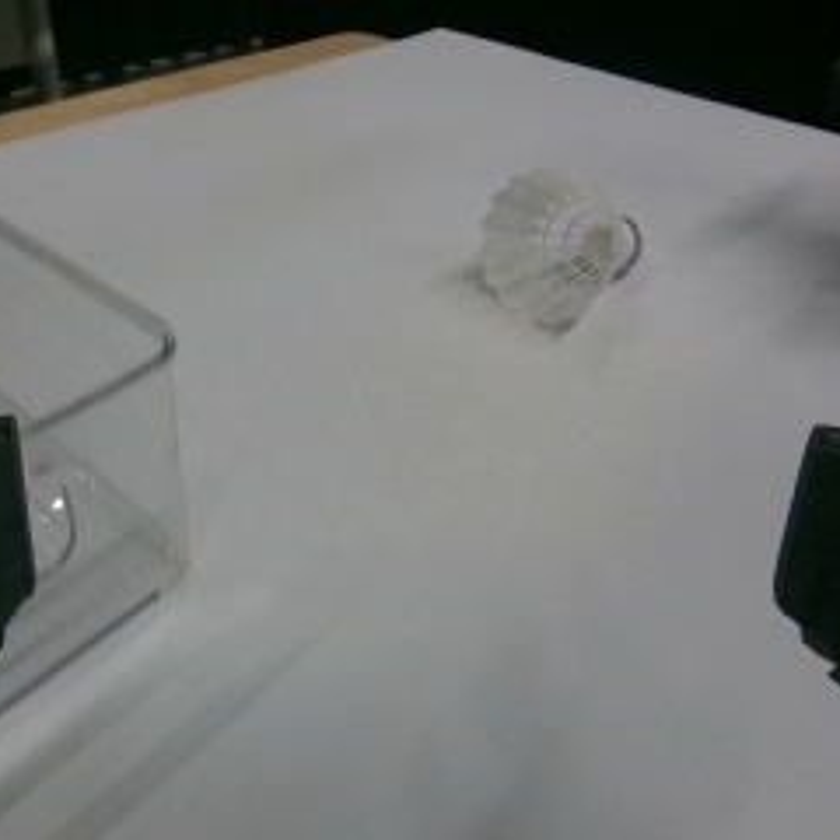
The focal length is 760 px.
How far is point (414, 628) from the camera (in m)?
0.21
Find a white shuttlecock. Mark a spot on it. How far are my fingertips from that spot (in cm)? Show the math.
Where the fingertips would meet: at (397, 470), depth ≈ 11.4 cm
White shuttlecock: at (540, 271), depth ≈ 34.4 cm
Ahead = object depth - fingertip depth = 34.4 - 11.4 = 23.0 cm
Right of the fingertips ≈ 8.5 cm
Down from the fingertips ≈ -7.5 cm
Distance = √(ahead² + right² + down²) = √(23.0² + 8.5² + (-7.5)²) = 25.6 cm
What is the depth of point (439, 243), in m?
0.37
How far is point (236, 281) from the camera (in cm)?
33.3
